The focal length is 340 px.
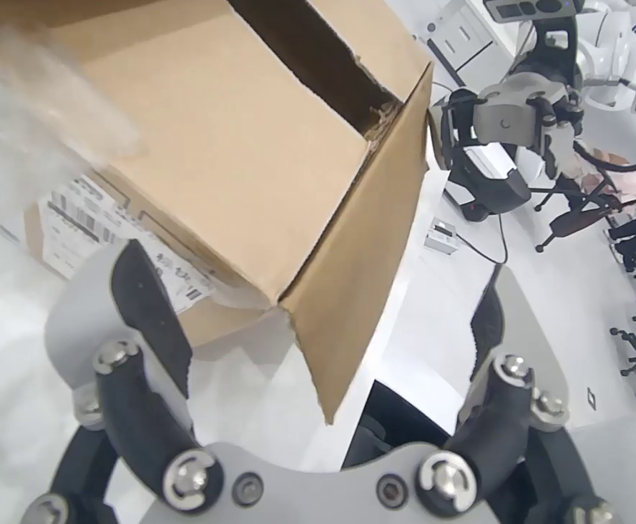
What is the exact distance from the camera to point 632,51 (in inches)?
11.50

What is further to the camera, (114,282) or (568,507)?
(114,282)

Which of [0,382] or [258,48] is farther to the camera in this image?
[0,382]

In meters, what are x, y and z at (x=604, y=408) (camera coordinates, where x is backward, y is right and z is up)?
(-2.385, 2.066, -1.068)

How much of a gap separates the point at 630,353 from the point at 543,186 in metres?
2.027

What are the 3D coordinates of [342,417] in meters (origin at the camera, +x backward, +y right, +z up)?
(-0.314, 0.022, -0.142)

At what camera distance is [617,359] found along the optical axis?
2.775 meters

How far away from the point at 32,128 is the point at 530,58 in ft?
1.266

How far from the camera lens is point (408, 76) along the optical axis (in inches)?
9.79

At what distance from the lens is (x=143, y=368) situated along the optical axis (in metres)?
0.075

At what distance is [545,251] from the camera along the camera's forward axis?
8.345 ft

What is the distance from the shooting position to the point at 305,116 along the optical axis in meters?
0.159

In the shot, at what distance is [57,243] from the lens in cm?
17.0

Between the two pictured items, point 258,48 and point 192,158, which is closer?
point 192,158

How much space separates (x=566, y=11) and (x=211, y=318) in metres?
0.315

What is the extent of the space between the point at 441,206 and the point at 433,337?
72.3 centimetres

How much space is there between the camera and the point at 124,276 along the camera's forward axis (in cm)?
8.9

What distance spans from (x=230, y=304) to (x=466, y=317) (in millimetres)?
1744

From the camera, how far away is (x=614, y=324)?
2.967 meters

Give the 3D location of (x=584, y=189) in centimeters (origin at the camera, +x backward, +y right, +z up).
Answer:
(-211.6, 170.8, 46.3)

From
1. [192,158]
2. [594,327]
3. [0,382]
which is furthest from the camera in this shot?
[594,327]

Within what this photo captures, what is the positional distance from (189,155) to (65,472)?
0.097 metres

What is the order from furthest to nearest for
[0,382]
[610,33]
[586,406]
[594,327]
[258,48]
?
1. [594,327]
2. [586,406]
3. [610,33]
4. [0,382]
5. [258,48]
